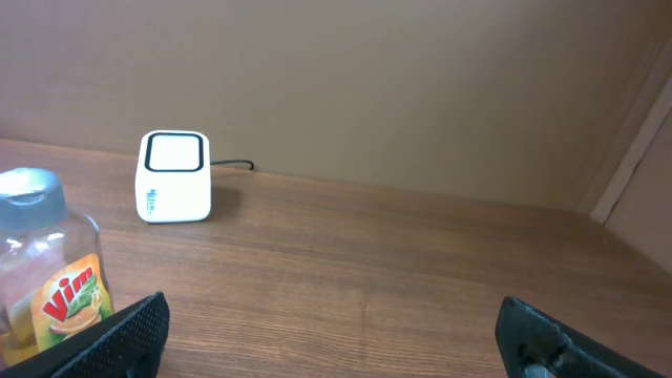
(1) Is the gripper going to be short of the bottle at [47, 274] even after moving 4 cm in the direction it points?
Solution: Yes
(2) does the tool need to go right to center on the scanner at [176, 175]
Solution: No
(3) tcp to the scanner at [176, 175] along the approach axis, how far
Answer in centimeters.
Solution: 33.2
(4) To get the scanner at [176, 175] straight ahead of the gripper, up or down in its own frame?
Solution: down
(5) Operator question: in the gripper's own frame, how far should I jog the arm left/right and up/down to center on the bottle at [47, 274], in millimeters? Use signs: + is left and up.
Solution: 166, -56
